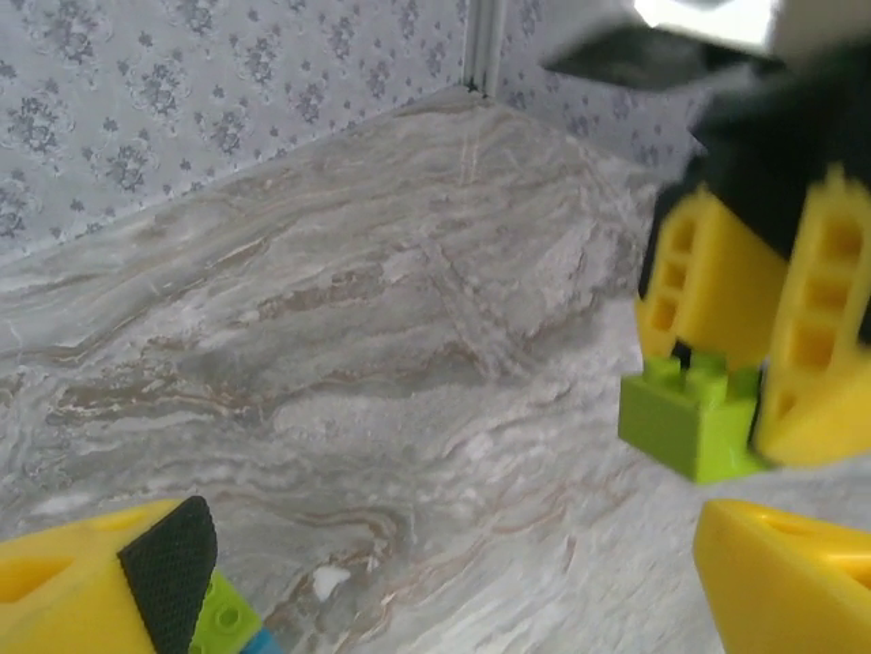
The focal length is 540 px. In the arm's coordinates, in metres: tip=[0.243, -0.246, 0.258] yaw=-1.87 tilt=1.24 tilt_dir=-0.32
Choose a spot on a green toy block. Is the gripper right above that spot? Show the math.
Green toy block: pixel (687, 418)
Going straight down, the gripper lands: below the picture
Gap right in the picture ≈ 0.058 m
Gap up in the picture ≈ 0.033 m
Picture right, in the arm's axes = (cos(yaw), sin(yaw)) = (cos(-1.87), sin(-1.87)) = (-0.295, -0.956)
Picture up, in the arm's axes = (-sin(yaw), cos(yaw)) = (0.956, -0.295)
Move = gap right × picture right + gap up × picture up = 0.058 × (-0.295, -0.956) + 0.033 × (0.956, -0.295) = (0.014, -0.065) m
Goal = tip + move = (0.243, -0.246) + (0.014, -0.065) = (0.257, -0.311) m
Distance to move = √(0.014² + (-0.065)²) = 0.066 m
Lined up (within 0.02 m)? 0.066 ≥ 0.02, so no
